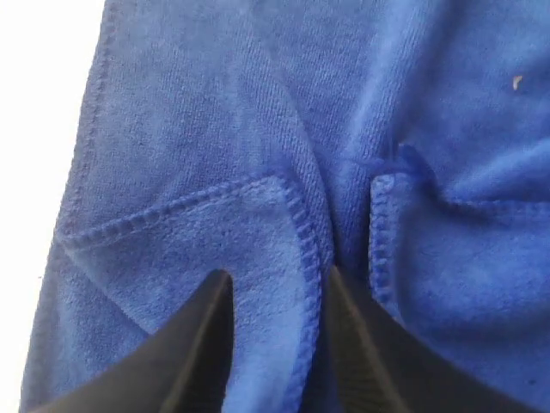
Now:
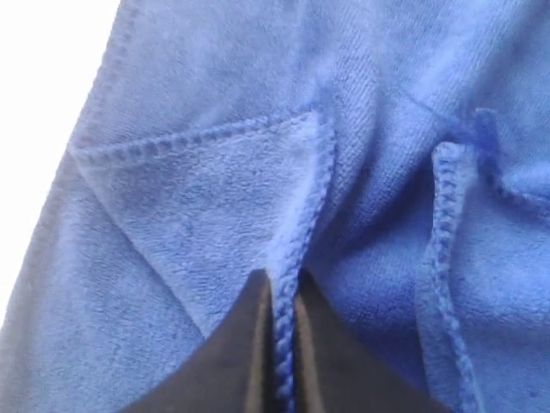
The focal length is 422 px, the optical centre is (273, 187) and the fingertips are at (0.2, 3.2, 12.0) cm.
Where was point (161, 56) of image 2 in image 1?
[124, 141]
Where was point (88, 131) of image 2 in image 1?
[71, 217]
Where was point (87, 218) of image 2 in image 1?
[81, 294]
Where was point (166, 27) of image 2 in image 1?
[125, 117]
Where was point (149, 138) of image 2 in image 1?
[124, 215]
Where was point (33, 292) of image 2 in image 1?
[44, 371]
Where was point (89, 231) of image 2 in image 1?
[85, 306]
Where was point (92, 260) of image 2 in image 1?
[92, 331]
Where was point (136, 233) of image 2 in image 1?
[124, 302]
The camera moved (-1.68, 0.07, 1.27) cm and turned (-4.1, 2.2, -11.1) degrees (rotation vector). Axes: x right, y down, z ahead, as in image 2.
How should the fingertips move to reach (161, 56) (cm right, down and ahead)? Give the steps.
In image 1: (124, 141)
Lens distortion: small
Corrected for the turn = (124, 141) rotated by (4.1, -2.2, 11.1) degrees = (119, 79)
Shift in x = 119 - 161 = -42 px
Pixels from centre = 119 - 273 = -154 px
Depth = (focal length * move right - pixels from centre * move ahead) / shift = (422 * (-1.68) - (-154) * 1.27) / (-42) = (-708.96 - (-195.58)) / (-42) = -513.38 / (-42) = 12.2 cm
Right of the camera = (x - centre x) * depth / focal length = (161 - 273) * 12.2 / 422 = -3.2 cm
Down from the camera = (y - centre y) * depth / focal length = (56 - 187) * 12.2 / 422 = -3.8 cm
Offset = (right, down, depth) - fingertips = (-3.2, -3.8, 12.2) - (0.2, 3.2, 12.0) = (-3.4, -7.0, 0.2) cm
If I closed now, would that point be between the fingertips? no
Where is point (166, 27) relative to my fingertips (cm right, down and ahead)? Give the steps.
In image 1: (125, 117)
Lens distortion: small
Corrected for the turn = (125, 117) rotated by (4.1, -2.2, 11.1) degrees = (124, 55)
Shift in x = 124 - 166 = -42 px
Pixels from centre = 124 - 273 = -149 px
Depth = (focal length * move right - pixels from centre * move ahead) / shift = (422 * (-1.68) - (-149) * 1.27) / (-42) = (-708.96 - (-189.23)) / (-42) = -519.73 / (-42) = 12.4 cm
Right of the camera = (x - centre x) * depth / focal length = (166 - 273) * 12.4 / 422 = -3.1 cm
Down from the camera = (y - centre y) * depth / focal length = (27 - 187) * 12.4 / 422 = -4.7 cm
Offset = (right, down, depth) - fingertips = (-3.1, -4.7, 12.4) - (0.2, 3.2, 12.0) = (-3.3, -7.9, 0.4) cm
If I closed now, would that point be between the fingertips? no
